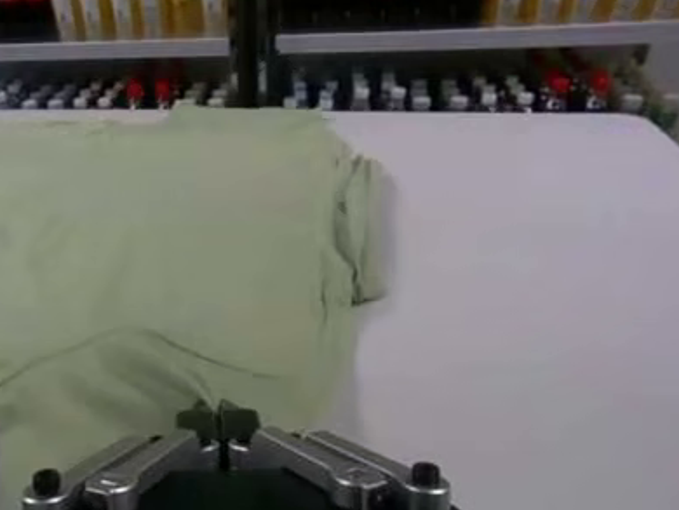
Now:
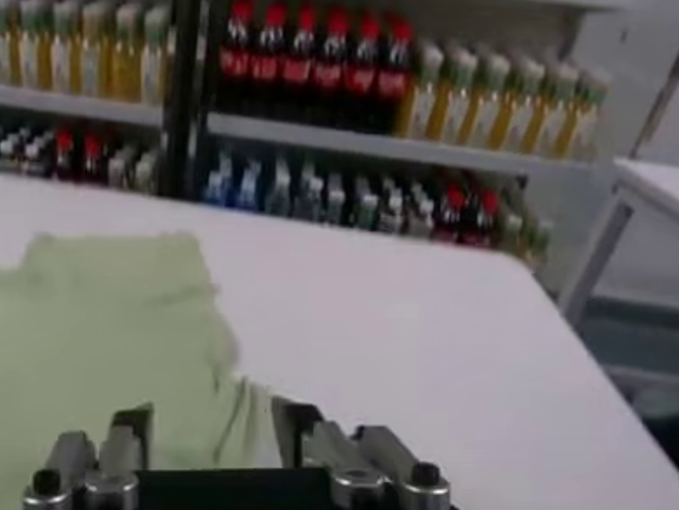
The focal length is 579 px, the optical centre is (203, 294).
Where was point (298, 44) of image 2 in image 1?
out of view
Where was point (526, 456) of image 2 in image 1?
[662, 303]
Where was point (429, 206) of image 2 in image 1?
[527, 97]
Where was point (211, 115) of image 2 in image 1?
[279, 36]
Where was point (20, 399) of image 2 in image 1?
[119, 294]
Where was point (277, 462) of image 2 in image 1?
[380, 327]
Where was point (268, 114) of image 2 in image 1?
[340, 23]
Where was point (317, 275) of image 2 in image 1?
[407, 158]
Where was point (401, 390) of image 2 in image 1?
[510, 253]
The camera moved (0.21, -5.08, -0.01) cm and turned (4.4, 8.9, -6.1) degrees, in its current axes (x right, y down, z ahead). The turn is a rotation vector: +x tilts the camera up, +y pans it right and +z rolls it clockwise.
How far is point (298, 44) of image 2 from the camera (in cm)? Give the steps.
Match in image 1: out of view, so can't triangulate
Depth by eye ≈ 127.6 cm
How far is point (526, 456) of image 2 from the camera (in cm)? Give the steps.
Match in image 1: (662, 303)
Lens distortion: small
With the camera's turn undone = (662, 303) rotated by (-4.4, -8.9, 6.1) degrees = (528, 384)
Disparity in y = 384 - 456 = -72 px
Pixels from centre = 384 - 294 = 90 px
Depth = (focal length · move down - pixels from centre · move ahead) / disparity = (579 · (-5.08) - 90 · (-0.01)) / (-72) = (-2941.32 - (-0.9)) / (-72) = -2940.42 / (-72) = 40.8 cm
